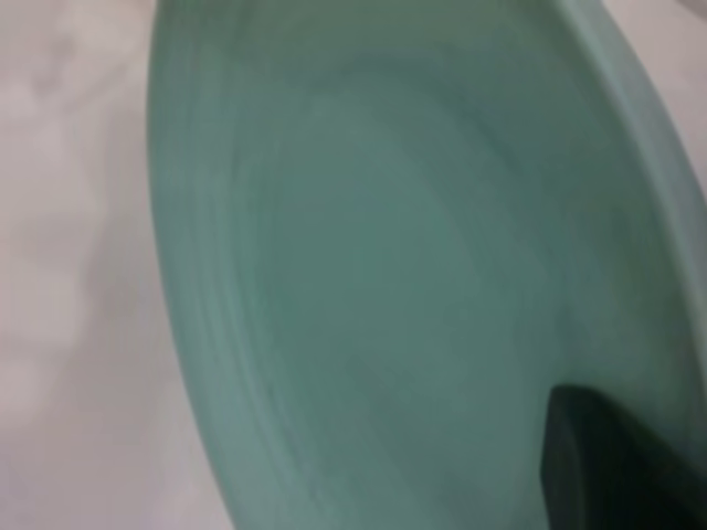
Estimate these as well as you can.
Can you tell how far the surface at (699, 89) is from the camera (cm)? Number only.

45.1

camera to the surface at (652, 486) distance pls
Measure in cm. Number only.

9.4

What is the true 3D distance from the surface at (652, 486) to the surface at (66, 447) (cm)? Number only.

33.6

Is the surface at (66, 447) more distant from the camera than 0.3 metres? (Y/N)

Y

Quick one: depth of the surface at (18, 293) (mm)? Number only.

400

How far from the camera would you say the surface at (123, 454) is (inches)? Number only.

14.2

